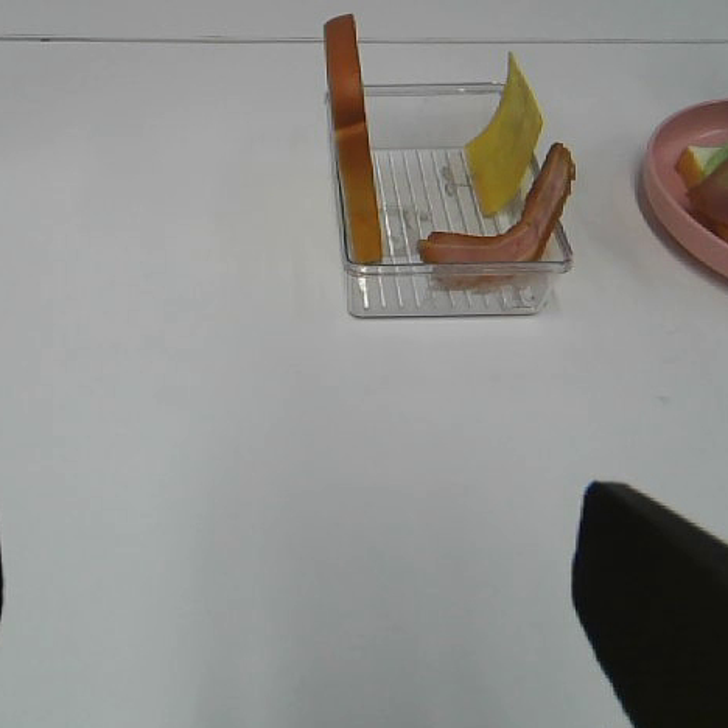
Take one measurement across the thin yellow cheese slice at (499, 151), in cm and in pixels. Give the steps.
Physical span: about 8.3 cm
Endpoints: (477, 200), (529, 87)
Span in the image = sqrt((529 - 477)^2 + (200 - 87)^2) = 124 px
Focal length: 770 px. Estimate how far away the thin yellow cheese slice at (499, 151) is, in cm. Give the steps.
Distance = focal length * physical span / span in the image = 770 * 8.3 / 124 = 51.5 cm
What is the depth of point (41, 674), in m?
0.340
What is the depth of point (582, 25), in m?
0.717
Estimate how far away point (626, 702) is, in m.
0.107
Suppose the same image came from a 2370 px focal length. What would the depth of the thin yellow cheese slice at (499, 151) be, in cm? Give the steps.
Distance = focal length * physical span / span in the image = 2370 * 8.3 / 124 = 158.6 cm
